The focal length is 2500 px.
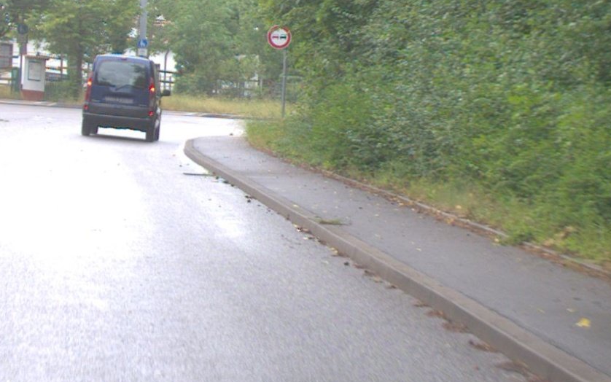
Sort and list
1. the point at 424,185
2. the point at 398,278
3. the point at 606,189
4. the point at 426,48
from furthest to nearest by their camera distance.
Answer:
the point at 426,48, the point at 424,185, the point at 606,189, the point at 398,278

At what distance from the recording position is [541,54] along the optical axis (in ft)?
88.0

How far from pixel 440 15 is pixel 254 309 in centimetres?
1760

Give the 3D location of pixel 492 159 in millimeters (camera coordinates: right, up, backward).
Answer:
(1912, 322, -25625)

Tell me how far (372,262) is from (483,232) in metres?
2.62

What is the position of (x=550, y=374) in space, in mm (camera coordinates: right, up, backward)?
(1241, -923, -12751)

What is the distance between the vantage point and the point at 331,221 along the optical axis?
2374cm

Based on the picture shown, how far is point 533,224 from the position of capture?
69.4 ft

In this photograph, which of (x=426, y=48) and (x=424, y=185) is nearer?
(x=424, y=185)

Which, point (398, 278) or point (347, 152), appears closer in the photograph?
point (398, 278)

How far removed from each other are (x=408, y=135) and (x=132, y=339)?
1791cm

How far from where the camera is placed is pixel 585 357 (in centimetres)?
1273

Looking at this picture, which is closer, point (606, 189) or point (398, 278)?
point (398, 278)

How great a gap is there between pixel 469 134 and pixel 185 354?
14.2 metres

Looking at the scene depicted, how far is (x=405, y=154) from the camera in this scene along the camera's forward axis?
32012mm

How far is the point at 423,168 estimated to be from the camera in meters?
30.1

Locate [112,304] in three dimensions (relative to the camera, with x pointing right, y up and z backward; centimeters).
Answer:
(-118, -69, -1535)

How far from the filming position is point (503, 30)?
2829cm

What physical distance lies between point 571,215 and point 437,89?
10828 mm

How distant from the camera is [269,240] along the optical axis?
860 inches

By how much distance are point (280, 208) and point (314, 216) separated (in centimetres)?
160

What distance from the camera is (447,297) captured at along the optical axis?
1635 centimetres

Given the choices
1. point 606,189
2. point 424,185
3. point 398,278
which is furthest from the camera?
point 424,185
